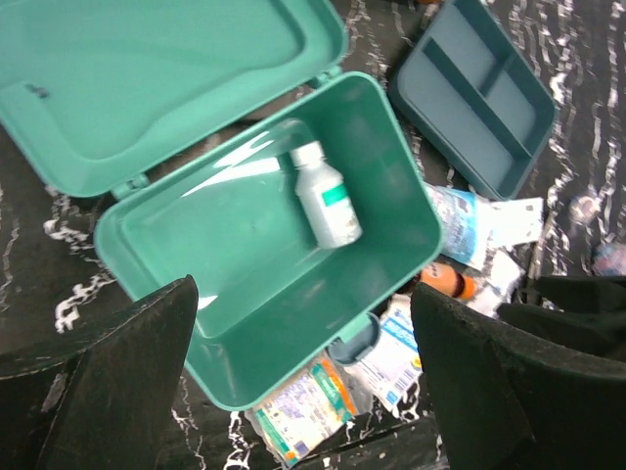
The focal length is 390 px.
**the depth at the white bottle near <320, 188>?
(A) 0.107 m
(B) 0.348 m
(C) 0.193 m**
B

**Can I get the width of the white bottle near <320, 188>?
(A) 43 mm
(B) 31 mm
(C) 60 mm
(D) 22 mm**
A

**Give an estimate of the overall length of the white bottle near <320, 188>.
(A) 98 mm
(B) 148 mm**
A

